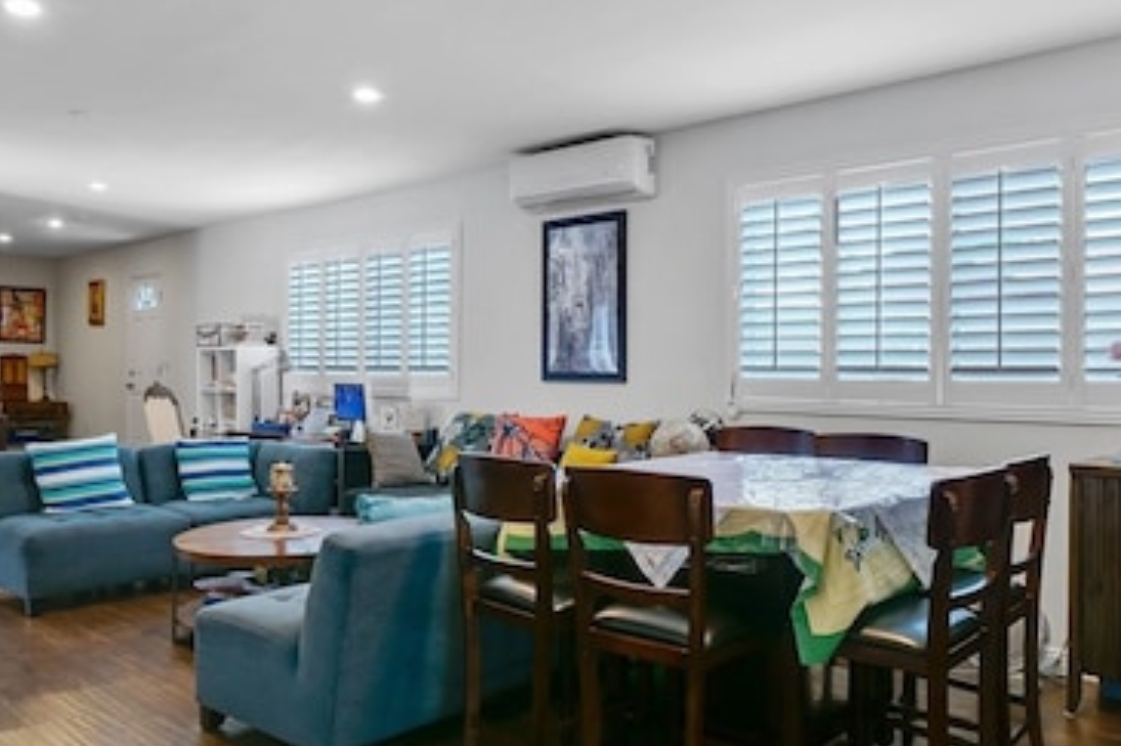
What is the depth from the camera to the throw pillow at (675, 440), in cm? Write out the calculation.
Edge pixels: (648, 441), (708, 436)
Physical span across the line of sight ≈ 29.4 cm
Apparent span = √((708 − 648)² + (441 − 436)²) = 60 px
Focal length ≈ 970 px
Distance = focal length × physical span / apparent span = 970 × 29.4 / 60 = 475.3 cm
